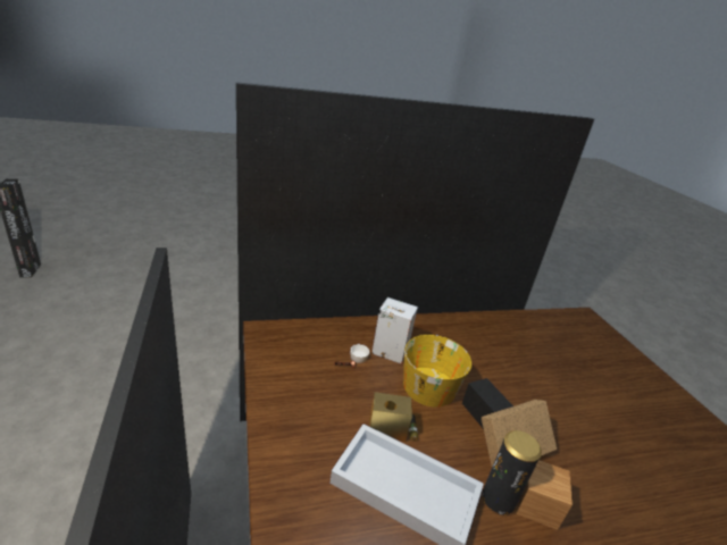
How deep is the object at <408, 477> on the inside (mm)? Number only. 21
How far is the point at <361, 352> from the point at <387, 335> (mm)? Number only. 75
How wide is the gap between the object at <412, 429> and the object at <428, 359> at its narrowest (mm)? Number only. 44
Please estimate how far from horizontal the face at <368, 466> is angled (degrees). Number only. 0
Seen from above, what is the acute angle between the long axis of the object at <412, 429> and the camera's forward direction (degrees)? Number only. 4
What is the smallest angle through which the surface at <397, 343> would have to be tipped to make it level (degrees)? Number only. 90
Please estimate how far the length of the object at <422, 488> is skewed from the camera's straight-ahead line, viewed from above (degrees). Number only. 67
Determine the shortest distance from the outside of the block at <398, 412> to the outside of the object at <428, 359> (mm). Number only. 53
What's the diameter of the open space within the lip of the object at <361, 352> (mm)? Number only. 37
